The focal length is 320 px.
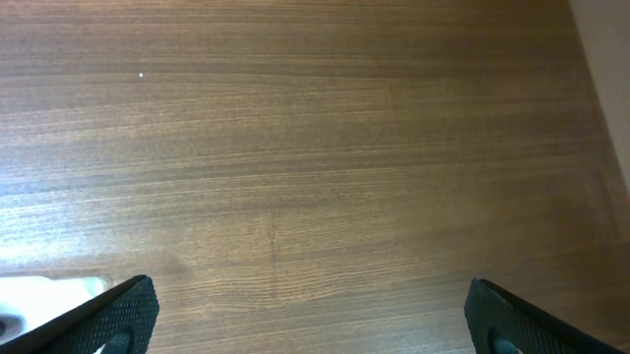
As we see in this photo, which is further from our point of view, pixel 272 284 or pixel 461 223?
pixel 461 223

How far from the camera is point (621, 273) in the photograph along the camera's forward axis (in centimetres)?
41.2

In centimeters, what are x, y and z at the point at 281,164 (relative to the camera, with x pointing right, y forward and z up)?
(-3.6, 37.5, 1.3)

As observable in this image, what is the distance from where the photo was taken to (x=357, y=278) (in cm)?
36.3

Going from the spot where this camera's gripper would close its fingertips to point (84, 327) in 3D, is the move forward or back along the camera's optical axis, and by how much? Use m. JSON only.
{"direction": "back", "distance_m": 0.029}

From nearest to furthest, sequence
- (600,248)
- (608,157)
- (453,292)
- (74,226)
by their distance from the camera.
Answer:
(74,226) → (453,292) → (600,248) → (608,157)

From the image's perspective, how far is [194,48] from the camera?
387 mm

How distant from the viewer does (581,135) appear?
0.45 meters

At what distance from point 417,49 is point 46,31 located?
45.6cm

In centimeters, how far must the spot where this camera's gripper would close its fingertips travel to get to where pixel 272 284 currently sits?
27.1

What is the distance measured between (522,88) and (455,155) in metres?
0.15

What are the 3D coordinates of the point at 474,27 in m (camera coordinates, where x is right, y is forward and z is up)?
(0.234, 0.454, 0.214)

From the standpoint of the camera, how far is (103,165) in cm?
34.7

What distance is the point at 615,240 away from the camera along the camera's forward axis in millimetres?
420

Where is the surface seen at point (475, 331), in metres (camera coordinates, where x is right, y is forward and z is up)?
(0.047, 0.090, -0.044)

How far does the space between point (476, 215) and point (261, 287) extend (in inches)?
10.89

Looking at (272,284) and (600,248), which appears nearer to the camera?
(272,284)

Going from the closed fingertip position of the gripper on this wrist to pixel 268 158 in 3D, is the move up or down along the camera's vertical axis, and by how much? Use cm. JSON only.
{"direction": "up", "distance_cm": 5.5}

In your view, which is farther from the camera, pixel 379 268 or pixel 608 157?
pixel 608 157

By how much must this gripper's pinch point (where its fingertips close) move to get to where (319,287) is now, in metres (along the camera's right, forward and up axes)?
(0.008, 0.260, -0.090)

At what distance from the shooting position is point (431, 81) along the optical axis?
427 millimetres

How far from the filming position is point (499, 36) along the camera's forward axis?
45.7cm

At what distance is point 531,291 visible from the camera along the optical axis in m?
0.39

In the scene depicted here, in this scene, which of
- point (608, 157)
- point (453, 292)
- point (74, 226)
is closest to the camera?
point (74, 226)

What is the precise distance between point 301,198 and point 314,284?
9.8cm

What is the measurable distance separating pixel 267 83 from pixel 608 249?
19.44 inches

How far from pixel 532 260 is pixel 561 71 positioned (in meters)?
0.28
